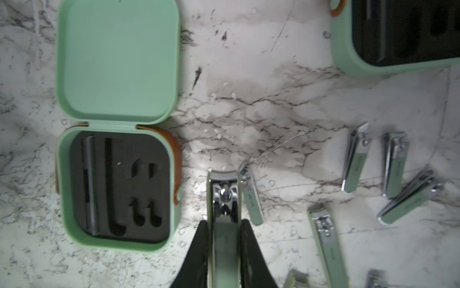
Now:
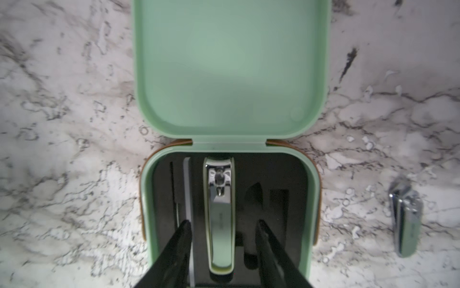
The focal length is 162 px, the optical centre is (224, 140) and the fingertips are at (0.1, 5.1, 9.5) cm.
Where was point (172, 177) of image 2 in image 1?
[82, 151]
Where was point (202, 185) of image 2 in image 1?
[101, 158]
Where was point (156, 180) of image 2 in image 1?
[72, 152]
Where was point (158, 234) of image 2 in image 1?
[73, 193]
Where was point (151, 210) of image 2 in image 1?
[67, 174]
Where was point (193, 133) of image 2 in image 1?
[93, 118]
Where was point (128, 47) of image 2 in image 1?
[53, 65]
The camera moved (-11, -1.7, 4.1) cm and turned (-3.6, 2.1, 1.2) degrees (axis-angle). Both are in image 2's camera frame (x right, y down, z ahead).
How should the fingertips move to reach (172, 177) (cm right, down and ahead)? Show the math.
Match in image 1: (82, 151)
Lens distortion: small
With the camera's turn undone = (82, 151) rotated by (3.6, -2.1, -1.2) degrees = (72, 144)
Parallax in x = 72 - 172 = -100 px
Pixels from centre = 72 - 224 = -152 px
Depth = (focal length * move right - pixels from centre * move ahead) / parallax = (162 * (-11) - (-152) * 4.1) / (-100) = (-1782 - (-623.2)) / (-100) = -1158.8 / (-100) = 11.6 cm
Right of the camera: about -3.7 cm
Down from the camera: about 2.5 cm
Offset = (right, down, depth) - fingertips = (-3.7, 2.5, 11.6) - (0.1, 5.1, 9.5) = (-3.8, -2.6, 2.1) cm
Between the fingers? no
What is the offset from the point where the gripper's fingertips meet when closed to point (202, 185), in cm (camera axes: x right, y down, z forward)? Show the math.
Match in image 1: (101, 158)
Lens distortion: small
With the camera's turn undone = (101, 158) rotated by (3.6, -2.1, -1.2) degrees = (92, 151)
Parallax in x = 92 - 202 = -110 px
Pixels from centre = 92 - 224 = -132 px
Depth = (focal length * move right - pixels from centre * move ahead) / parallax = (162 * (-11) - (-132) * 4.1) / (-110) = (-1782 - (-541.2)) / (-110) = -1240.8 / (-110) = 11.3 cm
Right of the camera = (x - centre x) * depth / focal length = (202 - 224) * 11.3 / 162 = -1.5 cm
Down from the camera = (y - centre y) * depth / focal length = (185 - 140) * 11.3 / 162 = 3.1 cm
Offset = (right, down, depth) - fingertips = (-1.5, 3.1, 11.3) - (0.1, 5.1, 9.5) = (-1.6, -2.0, 1.8) cm
Between the fingers? no
